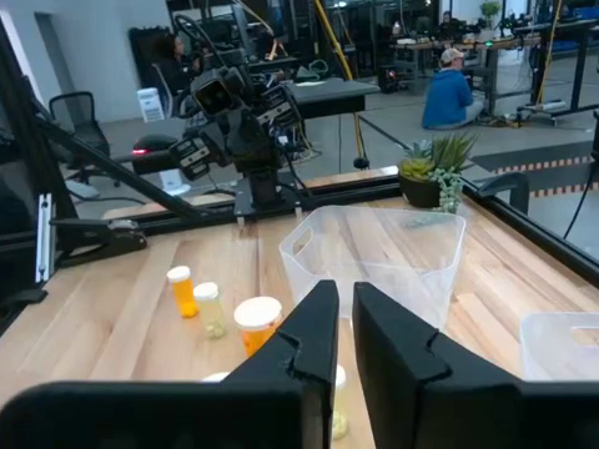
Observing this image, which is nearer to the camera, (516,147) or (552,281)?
(552,281)

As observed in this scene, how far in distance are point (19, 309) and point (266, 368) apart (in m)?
0.631

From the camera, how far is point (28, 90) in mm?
620

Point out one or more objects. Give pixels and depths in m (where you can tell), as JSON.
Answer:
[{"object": "bin", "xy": [374, 255]}, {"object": "seated person", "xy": [452, 92], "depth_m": 4.006}]

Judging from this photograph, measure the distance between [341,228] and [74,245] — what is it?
0.449 m

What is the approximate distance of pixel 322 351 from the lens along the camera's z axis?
68 millimetres

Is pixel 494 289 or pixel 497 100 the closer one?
pixel 494 289

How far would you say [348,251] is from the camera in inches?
23.08

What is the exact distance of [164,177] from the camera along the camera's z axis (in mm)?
1106

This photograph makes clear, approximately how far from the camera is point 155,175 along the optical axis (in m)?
1.097

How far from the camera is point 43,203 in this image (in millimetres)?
665

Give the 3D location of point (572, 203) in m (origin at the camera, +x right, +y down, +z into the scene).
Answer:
(1.732, -0.131, 2.501)

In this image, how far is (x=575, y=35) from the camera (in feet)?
12.592

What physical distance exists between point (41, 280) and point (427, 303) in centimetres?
56.5

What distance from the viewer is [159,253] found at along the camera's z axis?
2.188 ft

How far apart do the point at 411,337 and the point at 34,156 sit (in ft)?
2.397

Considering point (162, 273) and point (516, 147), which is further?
point (516, 147)

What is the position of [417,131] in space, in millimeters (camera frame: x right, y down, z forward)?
(1189, -934, 4034)
